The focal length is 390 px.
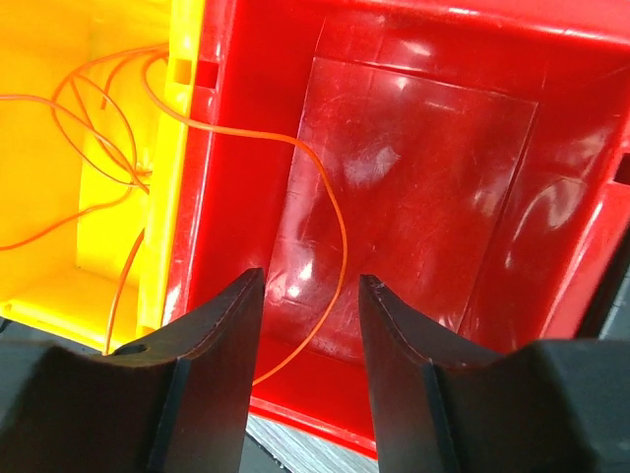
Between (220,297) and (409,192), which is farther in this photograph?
(409,192)

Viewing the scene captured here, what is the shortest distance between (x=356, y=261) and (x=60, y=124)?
0.16m

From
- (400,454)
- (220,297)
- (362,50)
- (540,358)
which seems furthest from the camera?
(362,50)

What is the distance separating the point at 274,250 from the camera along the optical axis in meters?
0.19

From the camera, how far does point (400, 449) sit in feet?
0.25

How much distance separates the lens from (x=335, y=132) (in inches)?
6.91

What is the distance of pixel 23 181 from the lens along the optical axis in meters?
0.18

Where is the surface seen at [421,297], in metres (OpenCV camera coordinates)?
(0.050, 0.029, 0.182)

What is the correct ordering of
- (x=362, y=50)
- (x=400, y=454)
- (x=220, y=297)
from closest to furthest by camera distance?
1. (x=400, y=454)
2. (x=220, y=297)
3. (x=362, y=50)

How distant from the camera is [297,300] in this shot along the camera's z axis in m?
0.20

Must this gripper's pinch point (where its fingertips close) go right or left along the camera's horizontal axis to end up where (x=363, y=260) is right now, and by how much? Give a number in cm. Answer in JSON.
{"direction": "right", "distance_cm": 2.5}

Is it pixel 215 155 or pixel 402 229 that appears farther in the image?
pixel 402 229

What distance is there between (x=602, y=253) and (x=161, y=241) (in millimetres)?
123

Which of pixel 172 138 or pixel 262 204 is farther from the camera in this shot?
pixel 262 204

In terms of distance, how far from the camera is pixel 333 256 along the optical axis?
188 mm

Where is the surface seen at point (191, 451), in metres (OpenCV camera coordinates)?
(-0.023, 0.040, 0.071)

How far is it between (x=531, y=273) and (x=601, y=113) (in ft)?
0.17

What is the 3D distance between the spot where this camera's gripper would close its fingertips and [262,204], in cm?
3.9

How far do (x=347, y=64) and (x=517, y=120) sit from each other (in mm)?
75

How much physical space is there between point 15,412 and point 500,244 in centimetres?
16.8

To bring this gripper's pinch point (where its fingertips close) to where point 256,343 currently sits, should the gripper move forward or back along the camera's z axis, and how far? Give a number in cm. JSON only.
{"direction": "back", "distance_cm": 2.1}

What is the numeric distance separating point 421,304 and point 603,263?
94 mm

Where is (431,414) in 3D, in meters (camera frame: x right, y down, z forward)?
(0.017, 0.026, 0.056)

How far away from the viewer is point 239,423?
10.3 centimetres

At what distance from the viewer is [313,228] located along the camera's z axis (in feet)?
0.61

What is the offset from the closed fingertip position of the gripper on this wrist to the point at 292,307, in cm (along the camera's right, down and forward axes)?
(-0.9, 1.9, 4.8)

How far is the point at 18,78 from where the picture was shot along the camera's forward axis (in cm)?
16.6
